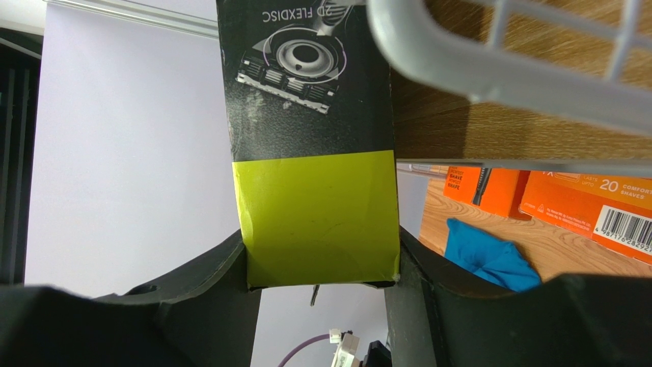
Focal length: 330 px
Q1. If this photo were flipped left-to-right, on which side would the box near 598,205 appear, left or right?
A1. left

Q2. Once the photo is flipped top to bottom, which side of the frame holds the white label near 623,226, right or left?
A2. right

